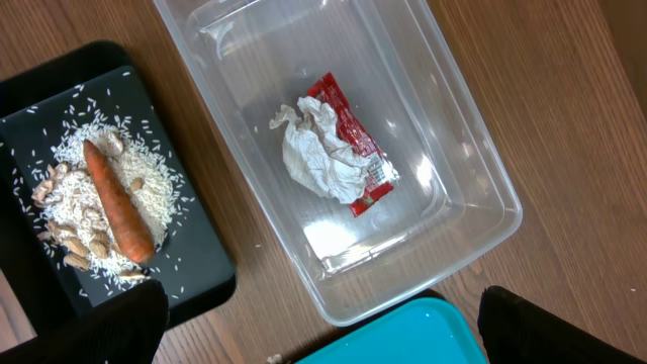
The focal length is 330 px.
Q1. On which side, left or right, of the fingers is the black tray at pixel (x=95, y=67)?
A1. Left.

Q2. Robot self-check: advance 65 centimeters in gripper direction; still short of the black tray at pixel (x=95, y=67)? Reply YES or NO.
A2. NO.

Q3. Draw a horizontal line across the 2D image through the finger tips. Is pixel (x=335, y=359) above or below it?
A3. Below.

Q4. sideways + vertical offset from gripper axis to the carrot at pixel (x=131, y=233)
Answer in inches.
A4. 7.3 inches to the left / 4.3 inches down.

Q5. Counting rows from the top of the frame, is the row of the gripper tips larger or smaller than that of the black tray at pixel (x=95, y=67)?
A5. Larger.

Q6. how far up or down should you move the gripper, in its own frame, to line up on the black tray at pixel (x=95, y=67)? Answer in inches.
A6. 1.3 inches up.

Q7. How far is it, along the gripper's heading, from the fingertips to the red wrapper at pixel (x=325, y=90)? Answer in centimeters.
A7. Approx. 24.0 centimeters.

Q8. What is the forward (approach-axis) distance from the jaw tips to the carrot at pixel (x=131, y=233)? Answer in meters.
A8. Approx. 0.190 meters.

